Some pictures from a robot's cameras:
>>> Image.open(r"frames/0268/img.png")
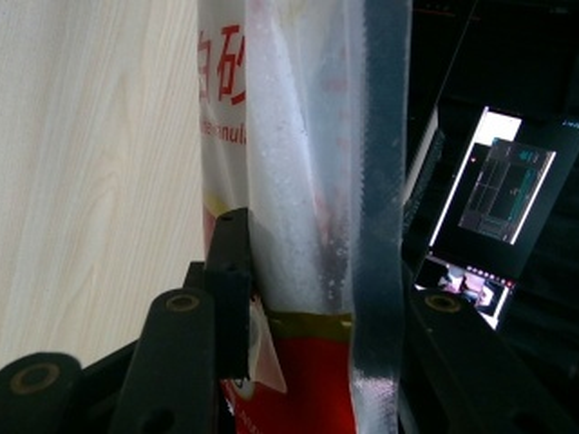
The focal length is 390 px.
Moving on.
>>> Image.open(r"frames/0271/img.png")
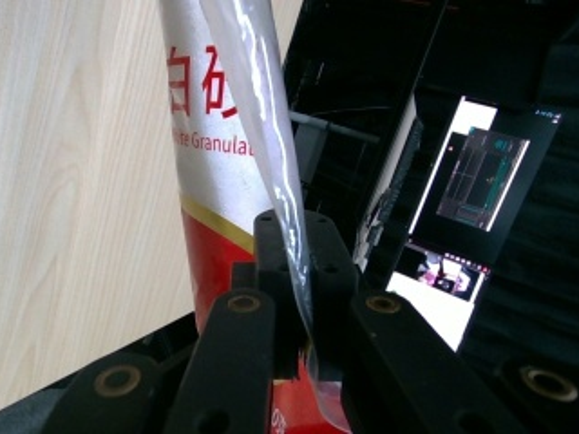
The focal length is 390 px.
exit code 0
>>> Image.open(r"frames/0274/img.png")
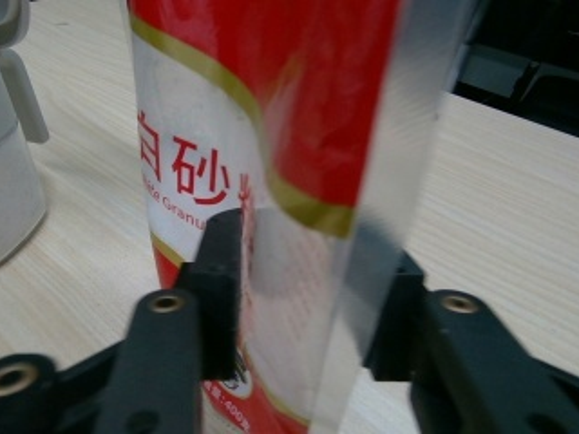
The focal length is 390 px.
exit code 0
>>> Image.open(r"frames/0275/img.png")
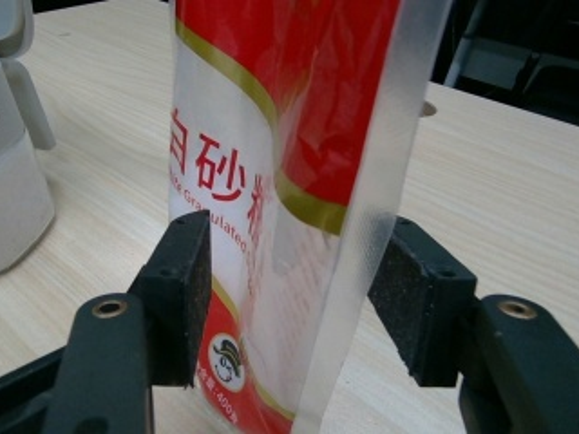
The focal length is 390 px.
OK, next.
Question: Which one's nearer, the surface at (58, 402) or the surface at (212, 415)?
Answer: The surface at (58, 402)

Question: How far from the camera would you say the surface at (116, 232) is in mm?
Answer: Around 245 millimetres

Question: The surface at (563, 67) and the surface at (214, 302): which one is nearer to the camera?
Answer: The surface at (214, 302)

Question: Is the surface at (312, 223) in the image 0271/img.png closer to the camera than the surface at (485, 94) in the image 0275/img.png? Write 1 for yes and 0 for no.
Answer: 1

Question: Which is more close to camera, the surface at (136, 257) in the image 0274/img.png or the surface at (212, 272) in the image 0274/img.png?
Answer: The surface at (212, 272) in the image 0274/img.png

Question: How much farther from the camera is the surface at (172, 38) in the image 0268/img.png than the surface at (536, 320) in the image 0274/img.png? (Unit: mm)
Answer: 75 millimetres

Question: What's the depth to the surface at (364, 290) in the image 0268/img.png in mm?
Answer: Around 71 millimetres

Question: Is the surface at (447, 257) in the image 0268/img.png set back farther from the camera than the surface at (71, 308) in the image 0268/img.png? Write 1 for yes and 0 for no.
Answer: 1

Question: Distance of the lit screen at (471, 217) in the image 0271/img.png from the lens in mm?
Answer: Around 1571 millimetres

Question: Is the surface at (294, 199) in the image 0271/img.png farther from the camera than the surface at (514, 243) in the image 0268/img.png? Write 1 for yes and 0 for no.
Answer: 0

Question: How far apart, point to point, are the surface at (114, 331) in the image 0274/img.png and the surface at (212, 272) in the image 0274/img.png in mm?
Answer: Around 145 millimetres

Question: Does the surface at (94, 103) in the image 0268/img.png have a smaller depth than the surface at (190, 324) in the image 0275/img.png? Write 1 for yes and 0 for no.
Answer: 0

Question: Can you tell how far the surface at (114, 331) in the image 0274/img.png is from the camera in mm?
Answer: Around 188 millimetres

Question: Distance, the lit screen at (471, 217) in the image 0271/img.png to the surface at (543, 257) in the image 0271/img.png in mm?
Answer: Around 544 millimetres

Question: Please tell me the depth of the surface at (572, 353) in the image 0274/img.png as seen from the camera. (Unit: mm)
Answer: Around 225 millimetres

